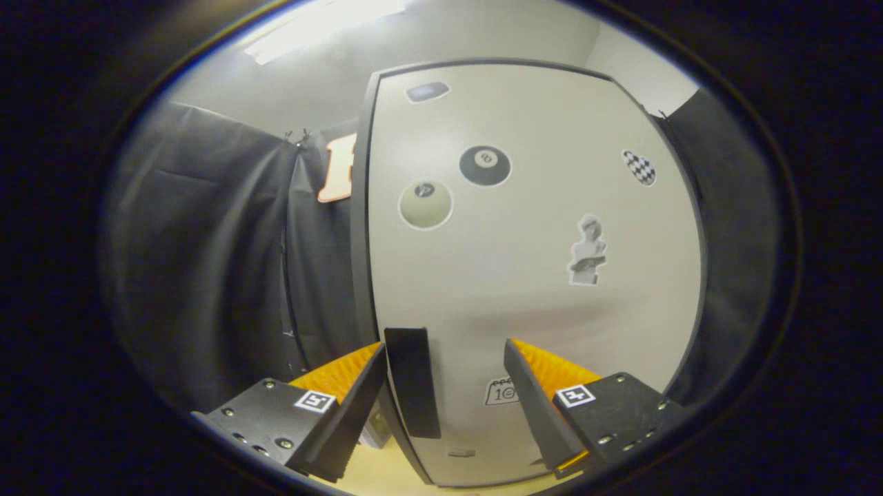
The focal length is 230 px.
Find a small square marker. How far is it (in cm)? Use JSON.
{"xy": [576, 395], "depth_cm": 6.5}
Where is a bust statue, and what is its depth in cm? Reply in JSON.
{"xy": [588, 251], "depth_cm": 15.0}
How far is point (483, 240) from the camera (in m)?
0.151
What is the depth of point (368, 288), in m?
0.150
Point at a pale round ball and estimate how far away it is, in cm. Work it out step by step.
Location: (425, 204)
Edge pixels: (399, 212), (450, 197)
Apparent size = √((450 − 399)² + (212 − 197)²) = 53 px
True size ≈ 3.7 cm
Distance = focal length × true size / apparent size = 230 × 3.7 / 53 = 16.1 cm
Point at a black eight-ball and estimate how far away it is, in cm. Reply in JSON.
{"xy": [485, 165], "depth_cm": 15.1}
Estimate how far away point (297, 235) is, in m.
0.516
